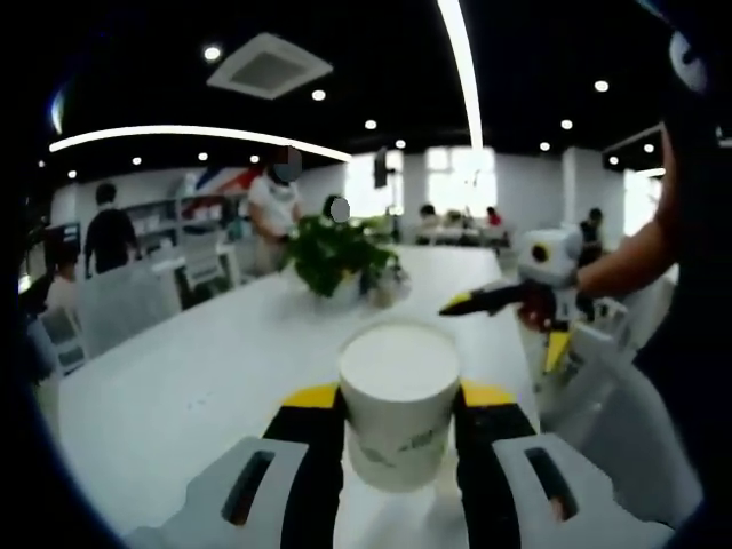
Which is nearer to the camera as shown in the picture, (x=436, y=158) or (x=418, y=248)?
(x=418, y=248)

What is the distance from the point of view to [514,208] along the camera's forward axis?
4.783 m

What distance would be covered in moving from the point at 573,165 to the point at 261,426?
5.625 meters

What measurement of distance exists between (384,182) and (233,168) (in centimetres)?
474.7

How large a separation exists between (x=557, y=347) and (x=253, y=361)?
1.942 feet

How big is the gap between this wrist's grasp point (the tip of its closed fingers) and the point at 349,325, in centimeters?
58.2

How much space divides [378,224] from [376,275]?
0.163 metres

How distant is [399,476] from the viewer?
0.312 feet

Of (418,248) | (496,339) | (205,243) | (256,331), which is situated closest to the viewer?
(496,339)

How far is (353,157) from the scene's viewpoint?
18.614ft

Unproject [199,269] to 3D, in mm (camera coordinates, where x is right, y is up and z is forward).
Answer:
(-2151, 135, 2104)

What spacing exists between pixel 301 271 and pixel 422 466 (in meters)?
0.735

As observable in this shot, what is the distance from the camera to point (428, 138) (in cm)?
506.2

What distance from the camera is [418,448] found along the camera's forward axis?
0.291ft

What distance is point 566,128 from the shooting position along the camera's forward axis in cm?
308.2

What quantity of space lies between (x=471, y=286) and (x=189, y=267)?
108.90 inches

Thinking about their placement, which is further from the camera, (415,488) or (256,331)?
(256,331)

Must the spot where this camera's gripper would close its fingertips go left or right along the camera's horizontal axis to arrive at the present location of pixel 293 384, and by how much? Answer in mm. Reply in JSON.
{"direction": "left", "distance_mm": 195}

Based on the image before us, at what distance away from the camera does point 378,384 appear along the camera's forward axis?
85 mm

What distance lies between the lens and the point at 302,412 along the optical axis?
0.264ft

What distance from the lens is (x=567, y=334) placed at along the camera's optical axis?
0.196 metres

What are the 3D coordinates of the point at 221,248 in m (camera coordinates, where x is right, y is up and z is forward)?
(-2.119, 0.405, 2.476)

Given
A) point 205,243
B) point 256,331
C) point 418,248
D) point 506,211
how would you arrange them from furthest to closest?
point 506,211 > point 205,243 > point 418,248 > point 256,331

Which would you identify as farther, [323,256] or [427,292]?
[427,292]

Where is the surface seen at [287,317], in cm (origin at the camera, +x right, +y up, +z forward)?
(-33.8, -11.7, 73.8)

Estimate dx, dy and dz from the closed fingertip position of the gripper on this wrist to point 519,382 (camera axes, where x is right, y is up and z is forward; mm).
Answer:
(259, -152, 287)

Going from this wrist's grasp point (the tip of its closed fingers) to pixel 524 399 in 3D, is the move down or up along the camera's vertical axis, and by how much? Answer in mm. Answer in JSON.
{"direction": "down", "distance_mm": 167}
